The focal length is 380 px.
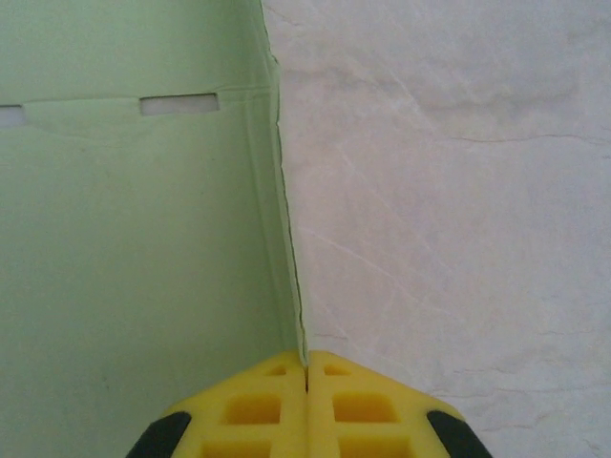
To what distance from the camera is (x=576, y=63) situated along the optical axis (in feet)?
0.546

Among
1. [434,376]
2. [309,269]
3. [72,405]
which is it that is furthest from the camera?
[434,376]

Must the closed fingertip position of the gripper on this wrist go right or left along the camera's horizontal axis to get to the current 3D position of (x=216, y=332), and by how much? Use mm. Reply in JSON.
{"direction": "left", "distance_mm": 26}

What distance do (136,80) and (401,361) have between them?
122mm

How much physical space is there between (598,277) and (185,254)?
19.4cm

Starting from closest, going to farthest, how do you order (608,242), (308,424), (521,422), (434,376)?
1. (308,424)
2. (434,376)
3. (521,422)
4. (608,242)

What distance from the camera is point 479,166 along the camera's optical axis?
145 mm

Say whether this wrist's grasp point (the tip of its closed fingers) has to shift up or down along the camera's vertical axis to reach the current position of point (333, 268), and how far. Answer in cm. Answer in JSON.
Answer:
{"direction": "up", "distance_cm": 2.3}

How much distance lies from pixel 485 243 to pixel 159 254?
0.122 meters

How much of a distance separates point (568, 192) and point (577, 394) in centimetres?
9.8

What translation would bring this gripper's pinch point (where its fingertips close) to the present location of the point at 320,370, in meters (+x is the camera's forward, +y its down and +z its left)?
(-0.014, -0.005, -0.003)

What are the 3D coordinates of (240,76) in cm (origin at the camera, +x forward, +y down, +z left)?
(10.6, -4.4, 1.7)

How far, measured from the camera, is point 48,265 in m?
0.090

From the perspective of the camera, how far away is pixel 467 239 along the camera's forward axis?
14.5 cm

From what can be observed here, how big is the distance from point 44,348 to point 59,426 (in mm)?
20

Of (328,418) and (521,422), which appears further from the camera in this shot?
(521,422)

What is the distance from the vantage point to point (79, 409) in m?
0.094

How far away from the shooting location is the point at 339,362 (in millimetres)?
83

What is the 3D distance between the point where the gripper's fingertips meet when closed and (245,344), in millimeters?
25

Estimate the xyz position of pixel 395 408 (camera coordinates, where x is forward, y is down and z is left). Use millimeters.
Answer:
(65, 31, -17)

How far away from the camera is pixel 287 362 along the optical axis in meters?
0.084

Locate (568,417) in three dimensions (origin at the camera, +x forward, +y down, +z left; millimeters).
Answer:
(177, 89, -127)

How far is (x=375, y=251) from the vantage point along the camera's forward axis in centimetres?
12.8

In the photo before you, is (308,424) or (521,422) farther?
(521,422)

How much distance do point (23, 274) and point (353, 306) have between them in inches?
3.64

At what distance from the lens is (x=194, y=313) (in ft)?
0.342

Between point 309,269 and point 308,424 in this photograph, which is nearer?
point 308,424
